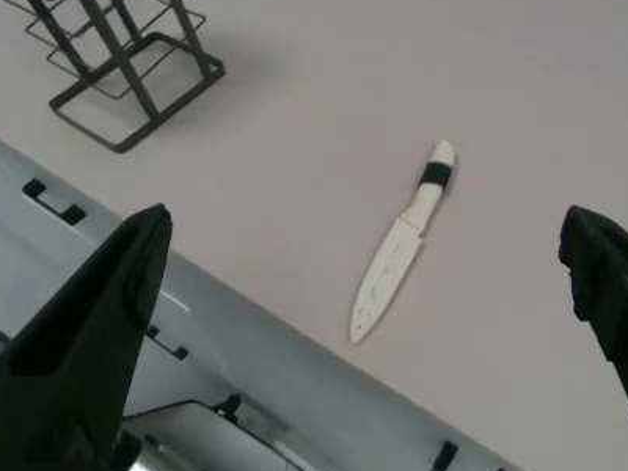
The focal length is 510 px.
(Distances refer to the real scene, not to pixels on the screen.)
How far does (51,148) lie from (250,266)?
0.851 feet

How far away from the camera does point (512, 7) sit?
1.824ft

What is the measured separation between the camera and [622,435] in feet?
1.043

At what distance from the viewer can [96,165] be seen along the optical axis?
1.635 ft

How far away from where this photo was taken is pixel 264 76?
540 mm

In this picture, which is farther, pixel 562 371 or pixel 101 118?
pixel 101 118

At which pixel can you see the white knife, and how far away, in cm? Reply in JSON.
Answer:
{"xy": [405, 242], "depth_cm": 40.3}

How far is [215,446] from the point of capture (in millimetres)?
894

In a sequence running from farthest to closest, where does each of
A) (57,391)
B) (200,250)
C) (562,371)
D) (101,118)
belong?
1. (101,118)
2. (200,250)
3. (562,371)
4. (57,391)

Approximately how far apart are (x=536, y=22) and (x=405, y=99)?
0.181 m

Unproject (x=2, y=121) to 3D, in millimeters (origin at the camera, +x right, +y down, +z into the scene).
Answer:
(-327, -120, 546)

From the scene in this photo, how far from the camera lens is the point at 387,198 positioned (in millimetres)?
436

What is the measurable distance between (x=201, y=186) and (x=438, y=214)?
212 millimetres

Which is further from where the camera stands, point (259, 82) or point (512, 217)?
point (259, 82)

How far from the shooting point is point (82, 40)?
0.588 m

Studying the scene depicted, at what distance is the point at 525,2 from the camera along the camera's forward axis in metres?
0.559

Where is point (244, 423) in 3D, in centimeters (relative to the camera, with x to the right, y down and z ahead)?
(-12.4, 33.4, 91.5)

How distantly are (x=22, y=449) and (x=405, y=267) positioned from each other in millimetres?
343
